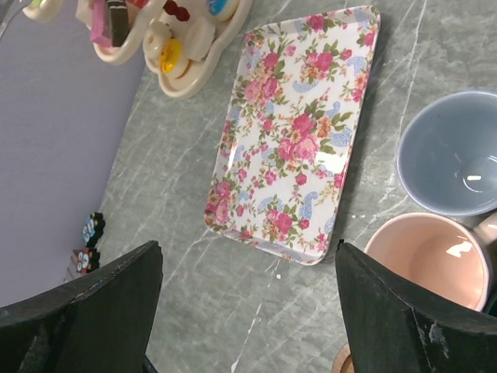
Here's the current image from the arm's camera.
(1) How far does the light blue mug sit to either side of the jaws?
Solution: Roughly 6.7in to the right.
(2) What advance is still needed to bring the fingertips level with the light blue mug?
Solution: Estimated 5.5in.
